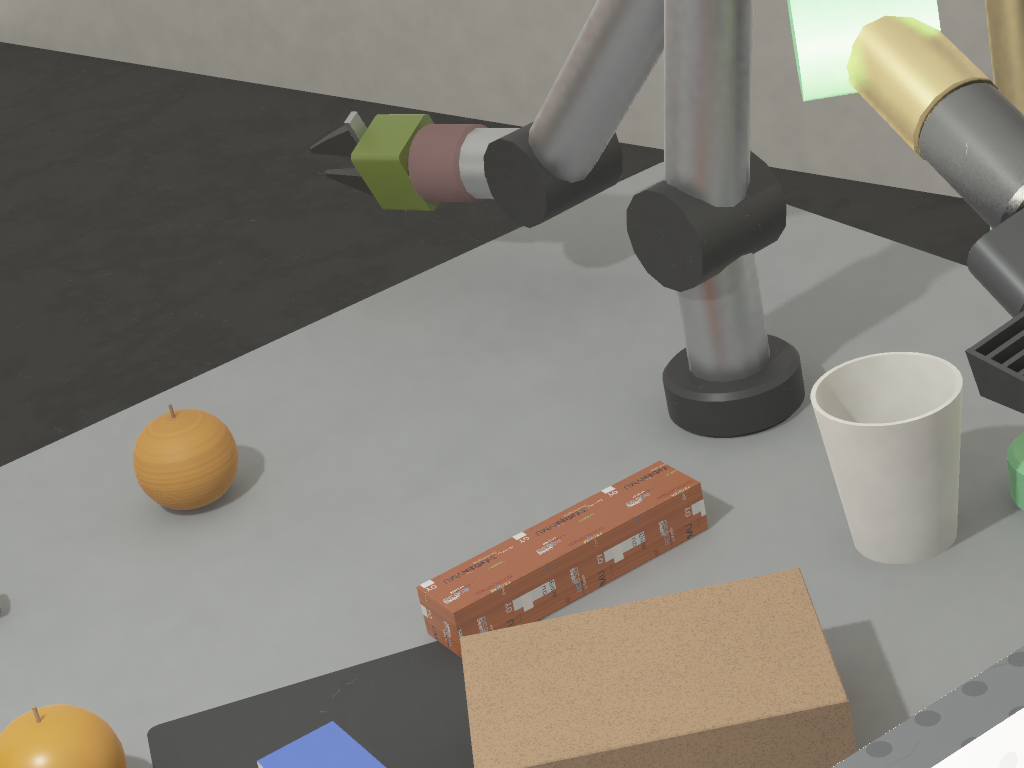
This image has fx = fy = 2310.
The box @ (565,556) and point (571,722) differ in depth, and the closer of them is point (571,722).
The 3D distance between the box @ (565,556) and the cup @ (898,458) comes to 0.7 ft.
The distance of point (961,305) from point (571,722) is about 2.0 ft.
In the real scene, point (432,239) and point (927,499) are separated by 8.9 ft, point to point.
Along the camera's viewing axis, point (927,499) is 4.5 ft out.
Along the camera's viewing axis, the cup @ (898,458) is 4.4 ft out.
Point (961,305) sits 5.5 ft from the camera.
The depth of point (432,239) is 13.3 ft.
